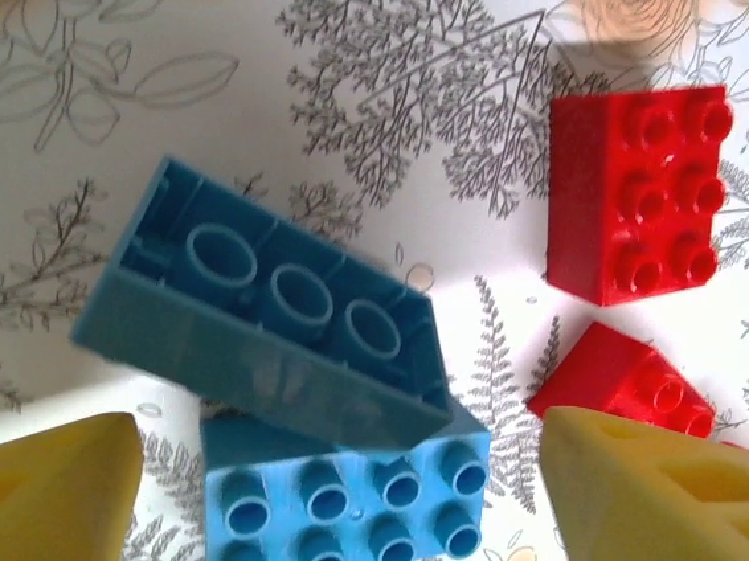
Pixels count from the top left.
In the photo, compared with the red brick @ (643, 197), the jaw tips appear lower.
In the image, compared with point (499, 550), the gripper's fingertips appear higher.
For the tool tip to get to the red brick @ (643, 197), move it 67 mm right, 32 mm up and 36 mm forward.
